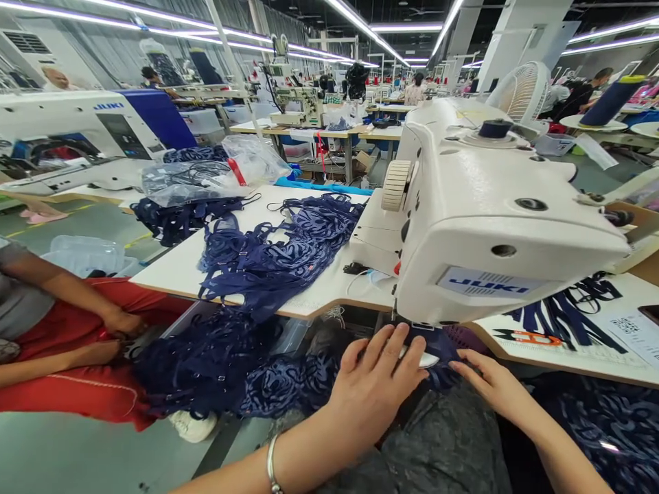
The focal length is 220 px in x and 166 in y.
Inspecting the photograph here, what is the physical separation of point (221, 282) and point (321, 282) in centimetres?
20.6

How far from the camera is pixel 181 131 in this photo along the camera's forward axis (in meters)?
1.120

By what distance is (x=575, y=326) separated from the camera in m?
0.351

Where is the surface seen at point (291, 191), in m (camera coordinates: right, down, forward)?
(-0.131, -0.268, 0.807)

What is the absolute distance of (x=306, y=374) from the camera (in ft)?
1.586

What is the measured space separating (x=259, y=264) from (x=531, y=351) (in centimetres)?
54.1

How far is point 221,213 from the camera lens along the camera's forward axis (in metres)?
0.710

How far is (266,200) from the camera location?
783 mm

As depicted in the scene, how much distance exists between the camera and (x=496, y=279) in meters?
0.108

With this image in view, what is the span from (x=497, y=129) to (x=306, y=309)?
1.455 feet

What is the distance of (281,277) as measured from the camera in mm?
448

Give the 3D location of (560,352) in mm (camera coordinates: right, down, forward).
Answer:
(401, 243, 328)

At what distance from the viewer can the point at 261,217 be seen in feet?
2.317

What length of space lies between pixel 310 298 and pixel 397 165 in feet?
1.222

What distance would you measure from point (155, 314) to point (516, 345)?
125.6cm

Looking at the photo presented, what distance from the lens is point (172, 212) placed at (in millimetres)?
732

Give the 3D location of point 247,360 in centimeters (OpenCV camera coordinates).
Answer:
(-22.1, 41.3, 63.6)

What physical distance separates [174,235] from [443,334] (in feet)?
2.697
